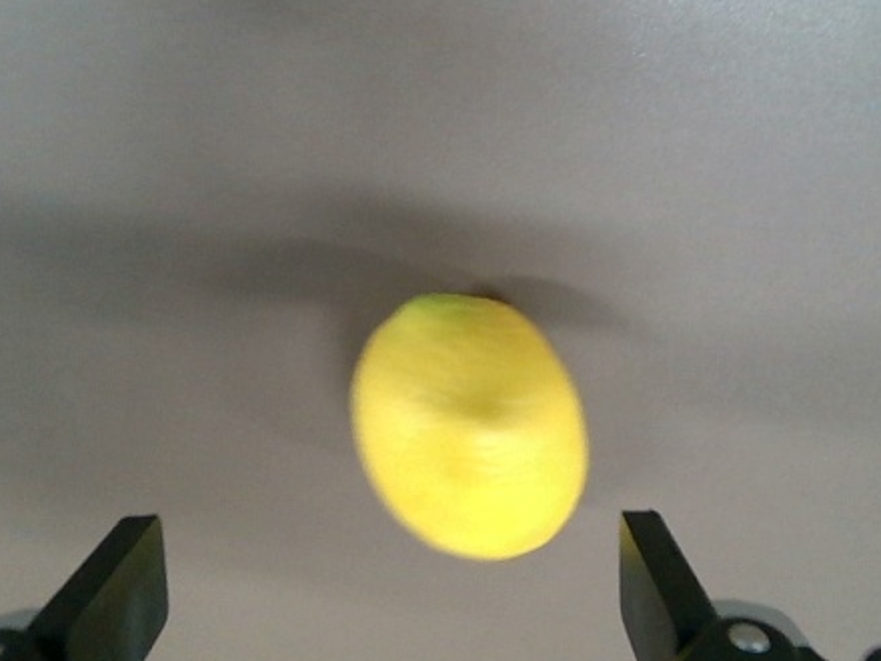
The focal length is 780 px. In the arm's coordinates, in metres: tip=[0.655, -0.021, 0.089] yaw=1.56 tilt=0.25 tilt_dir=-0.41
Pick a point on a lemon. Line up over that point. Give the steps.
Lemon: pixel (471, 425)
Spot straight below the gripper: (412, 440)
Gap right in the picture ≈ 0.015 m
Gap up in the picture ≈ 0.006 m
Picture right, in the arm's axes = (cos(yaw), sin(yaw)) = (cos(1.56), sin(1.56)) = (0.011, 1.000)
Picture up, in the arm's axes = (-sin(yaw), cos(yaw)) = (-1.000, 0.011)
Move = gap right × picture right + gap up × picture up = 0.015 × (0.011, 1.000) + 0.006 × (-1.000, 0.011) = (-0.006, 0.015) m
Goal = tip + move = (0.655, -0.021) + (-0.006, 0.015) = (0.649, -0.006) m
Length of the move = √((-0.006)² + 0.015²) = 0.016 m
Lined up before moving (within 0.02 m)? 0.016 < 0.02, so yes
